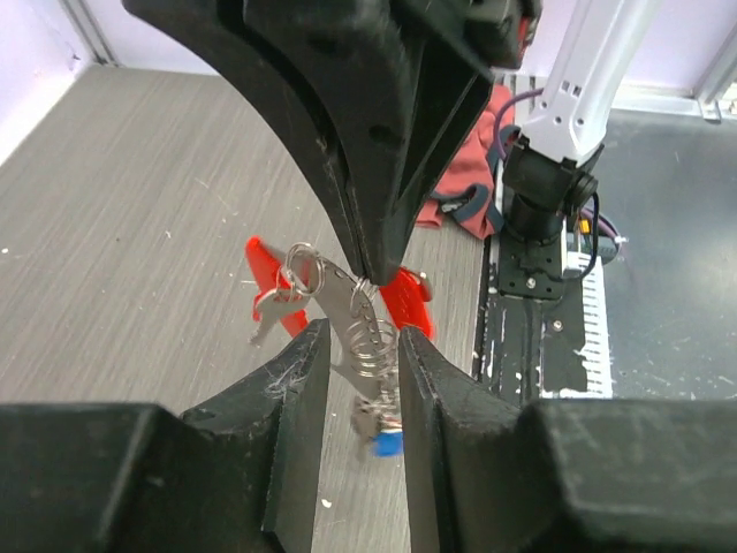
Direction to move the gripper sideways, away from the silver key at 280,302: right.
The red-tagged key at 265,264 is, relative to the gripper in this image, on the left.
